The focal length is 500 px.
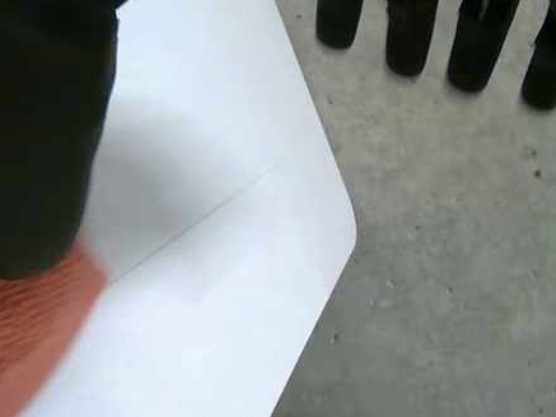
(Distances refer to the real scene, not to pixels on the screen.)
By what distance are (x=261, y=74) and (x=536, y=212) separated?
334 millimetres

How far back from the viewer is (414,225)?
1.930 ft

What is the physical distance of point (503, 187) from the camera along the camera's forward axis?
21.25 inches

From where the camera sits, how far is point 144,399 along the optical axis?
0.220 m

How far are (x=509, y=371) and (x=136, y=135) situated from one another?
55.5 centimetres

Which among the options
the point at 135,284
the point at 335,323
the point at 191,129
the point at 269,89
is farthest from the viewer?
the point at 335,323

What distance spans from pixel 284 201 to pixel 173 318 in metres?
0.188

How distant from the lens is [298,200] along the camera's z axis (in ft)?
1.474

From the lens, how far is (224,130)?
14.17 inches

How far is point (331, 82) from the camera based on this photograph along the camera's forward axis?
0.569 metres

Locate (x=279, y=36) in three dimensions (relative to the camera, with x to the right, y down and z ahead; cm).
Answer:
(0.2, -18.0, 53.8)

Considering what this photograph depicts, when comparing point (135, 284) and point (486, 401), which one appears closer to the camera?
point (135, 284)

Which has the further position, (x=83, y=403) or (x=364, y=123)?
(x=364, y=123)

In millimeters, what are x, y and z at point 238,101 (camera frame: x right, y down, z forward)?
(-30, -82, 397)

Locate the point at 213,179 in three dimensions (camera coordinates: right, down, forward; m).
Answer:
(-0.041, -0.018, 0.328)

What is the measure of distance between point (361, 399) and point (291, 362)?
401mm

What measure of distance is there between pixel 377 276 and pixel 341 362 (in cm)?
14.8

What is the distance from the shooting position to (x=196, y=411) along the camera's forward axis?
0.246m

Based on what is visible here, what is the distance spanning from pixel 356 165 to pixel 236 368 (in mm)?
355

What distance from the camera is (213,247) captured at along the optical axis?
303 millimetres

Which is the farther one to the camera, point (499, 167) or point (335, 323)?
point (335, 323)

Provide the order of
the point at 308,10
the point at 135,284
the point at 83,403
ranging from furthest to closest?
the point at 308,10 → the point at 135,284 → the point at 83,403

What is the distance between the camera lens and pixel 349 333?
2.186ft
